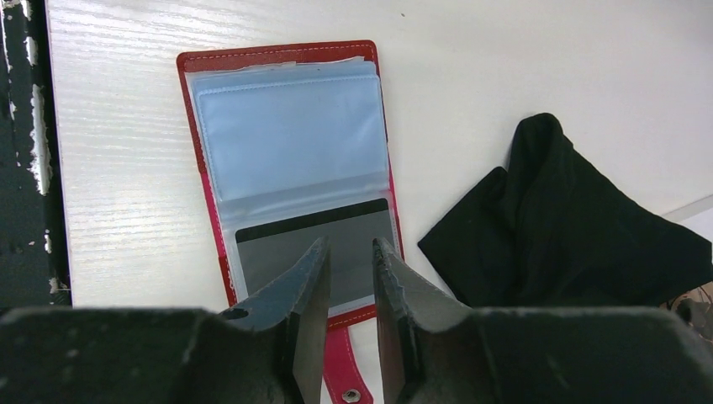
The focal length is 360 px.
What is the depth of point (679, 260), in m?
0.262
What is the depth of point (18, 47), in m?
0.154
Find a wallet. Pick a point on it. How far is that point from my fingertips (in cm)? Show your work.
Where the fingertips would meet: pixel (350, 244), depth ≈ 15.0 cm
Wallet: pixel (283, 101), depth ≈ 18.4 cm
Forward = object depth - fingertip depth = 18.4 - 15.0 = 3.4 cm
Right of the fingertips ≈ -3.4 cm
Down from the fingertips ≈ -6.8 cm
Distance = √(forward² + right² + down²) = √(3.4² + (-3.4)² + (-6.8)²) = 8.3 cm
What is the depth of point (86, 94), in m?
0.164
